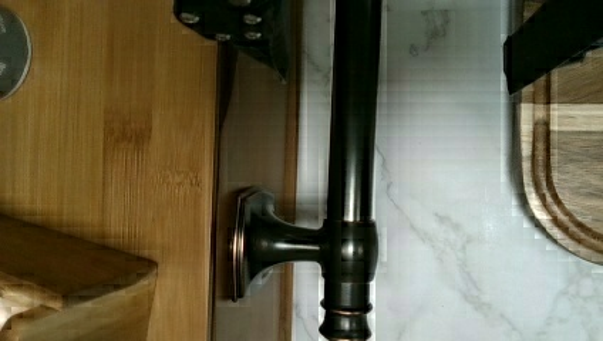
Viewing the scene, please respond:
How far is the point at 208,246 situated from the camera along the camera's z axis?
16.9 centimetres

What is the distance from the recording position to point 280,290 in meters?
0.273

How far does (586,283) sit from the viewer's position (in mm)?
253

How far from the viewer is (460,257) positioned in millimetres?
270

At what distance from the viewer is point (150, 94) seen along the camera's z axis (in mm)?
175

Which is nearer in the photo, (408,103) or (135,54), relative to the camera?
(135,54)

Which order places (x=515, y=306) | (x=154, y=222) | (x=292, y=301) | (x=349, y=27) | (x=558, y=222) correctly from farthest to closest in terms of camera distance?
(x=292, y=301), (x=515, y=306), (x=558, y=222), (x=349, y=27), (x=154, y=222)

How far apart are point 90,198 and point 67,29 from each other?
0.072 meters

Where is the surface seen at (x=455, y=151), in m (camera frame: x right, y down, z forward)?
(0.090, -0.009, 0.269)

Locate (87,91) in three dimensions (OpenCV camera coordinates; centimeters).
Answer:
(-9.1, -3.1, 18.2)

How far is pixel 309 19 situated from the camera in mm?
290

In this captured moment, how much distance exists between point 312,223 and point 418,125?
93 mm

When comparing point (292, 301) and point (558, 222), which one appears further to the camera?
point (292, 301)

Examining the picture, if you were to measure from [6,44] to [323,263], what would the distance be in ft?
0.534

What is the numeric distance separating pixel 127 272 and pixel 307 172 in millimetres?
151

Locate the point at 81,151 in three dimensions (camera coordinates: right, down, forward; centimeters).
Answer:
(-9.4, -0.6, 18.3)

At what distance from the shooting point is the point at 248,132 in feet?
0.674

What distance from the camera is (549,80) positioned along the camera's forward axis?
0.797 ft

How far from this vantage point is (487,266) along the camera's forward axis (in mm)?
266

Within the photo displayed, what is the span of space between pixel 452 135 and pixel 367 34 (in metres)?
0.102

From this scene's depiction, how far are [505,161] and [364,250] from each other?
0.118 m

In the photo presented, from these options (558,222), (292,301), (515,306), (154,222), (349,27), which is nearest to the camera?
(154,222)

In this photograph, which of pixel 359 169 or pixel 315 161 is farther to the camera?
pixel 315 161
